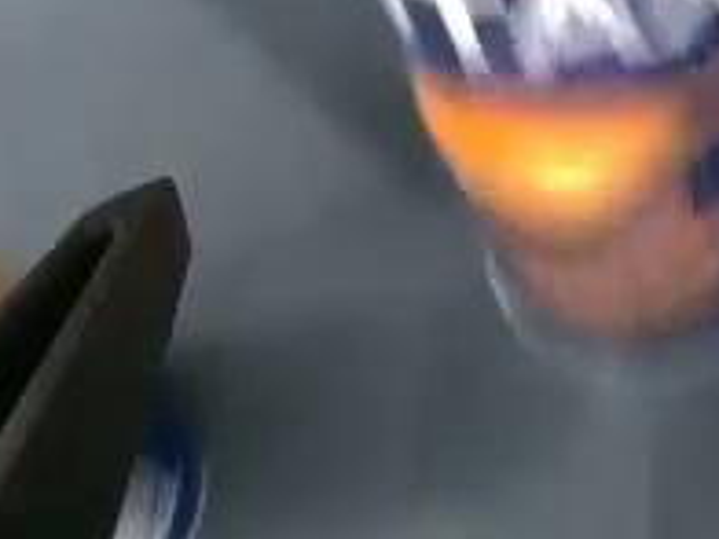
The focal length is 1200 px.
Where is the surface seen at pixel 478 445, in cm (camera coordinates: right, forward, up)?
(2.4, 23.6, -3.5)

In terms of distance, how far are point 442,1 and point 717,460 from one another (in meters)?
0.128

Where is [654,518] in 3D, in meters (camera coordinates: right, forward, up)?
(0.055, 0.220, -0.047)

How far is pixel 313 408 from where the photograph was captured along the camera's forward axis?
0.820 feet

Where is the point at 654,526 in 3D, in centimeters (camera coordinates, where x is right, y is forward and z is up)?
(5.5, 21.9, -4.8)

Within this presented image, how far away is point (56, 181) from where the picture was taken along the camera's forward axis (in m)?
0.294

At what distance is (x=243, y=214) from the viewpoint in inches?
10.84

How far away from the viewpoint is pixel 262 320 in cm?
26.2

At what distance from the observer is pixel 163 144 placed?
290 millimetres

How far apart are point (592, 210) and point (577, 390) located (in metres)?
0.077

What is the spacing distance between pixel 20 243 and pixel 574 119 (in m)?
0.177

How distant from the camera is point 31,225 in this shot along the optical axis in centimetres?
29.0

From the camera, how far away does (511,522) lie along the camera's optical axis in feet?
0.746

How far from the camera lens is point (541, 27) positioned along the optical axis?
4.97 inches

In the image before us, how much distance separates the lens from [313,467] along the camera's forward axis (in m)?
0.244

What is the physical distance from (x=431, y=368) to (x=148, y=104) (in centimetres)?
10.1
